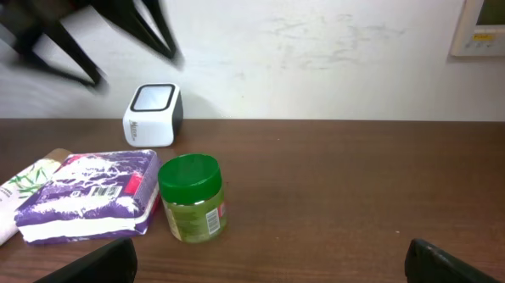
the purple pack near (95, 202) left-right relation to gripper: left
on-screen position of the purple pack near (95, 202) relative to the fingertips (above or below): above
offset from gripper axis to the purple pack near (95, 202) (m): 0.191 left, 0.103 down
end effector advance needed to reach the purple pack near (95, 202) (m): 0.176
